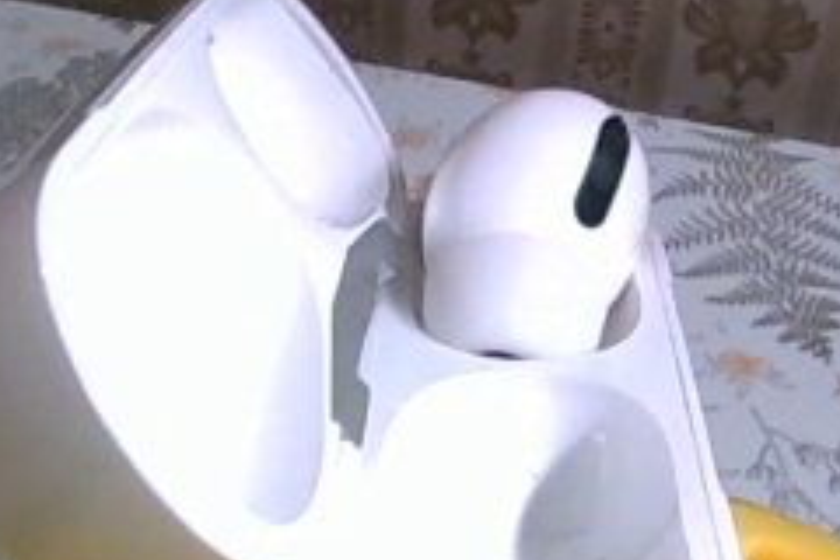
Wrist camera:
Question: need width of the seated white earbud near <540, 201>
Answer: The width across the seated white earbud near <540, 201> works out to 1.5 centimeters.

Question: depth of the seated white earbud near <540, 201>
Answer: The seated white earbud near <540, 201> lies at roughly 8.6 centimeters from the camera.

